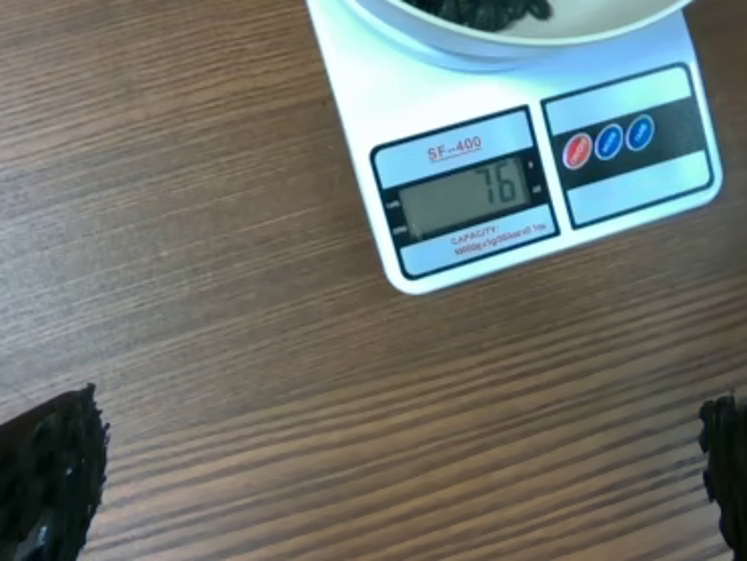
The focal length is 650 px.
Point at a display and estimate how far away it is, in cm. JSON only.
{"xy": [483, 191], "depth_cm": 26.4}
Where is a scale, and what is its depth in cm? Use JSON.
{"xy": [527, 157], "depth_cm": 26.6}
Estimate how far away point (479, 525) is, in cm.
27.5
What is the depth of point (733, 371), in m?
0.294
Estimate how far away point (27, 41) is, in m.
0.264
